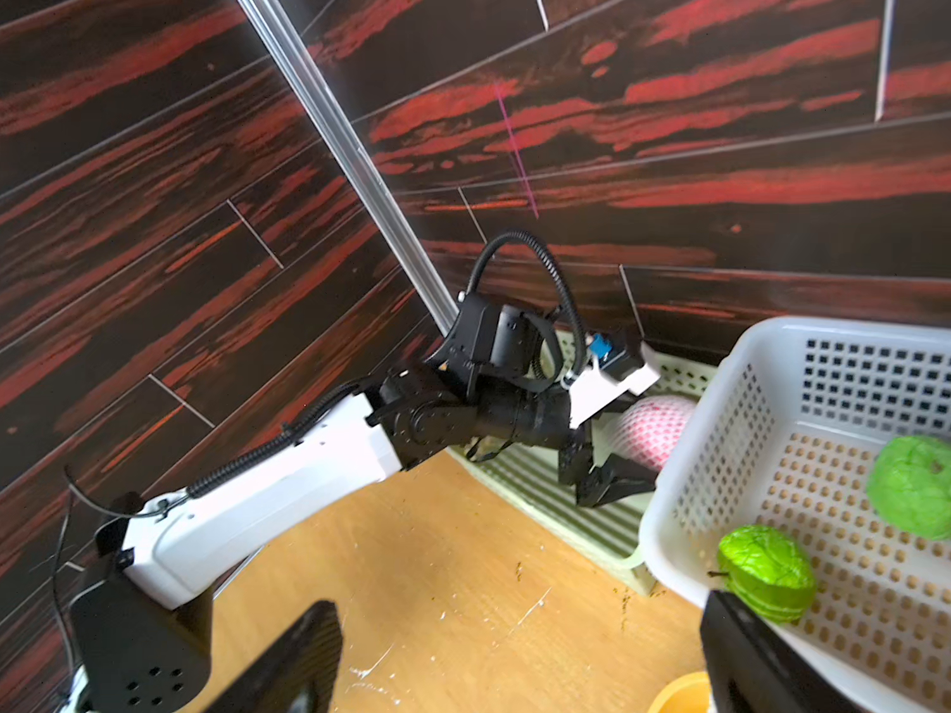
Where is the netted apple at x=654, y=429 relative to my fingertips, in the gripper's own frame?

0.135 metres right, 0.141 metres down, 0.290 metres forward

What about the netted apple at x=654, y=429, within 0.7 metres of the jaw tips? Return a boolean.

True

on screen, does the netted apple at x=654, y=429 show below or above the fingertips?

Above

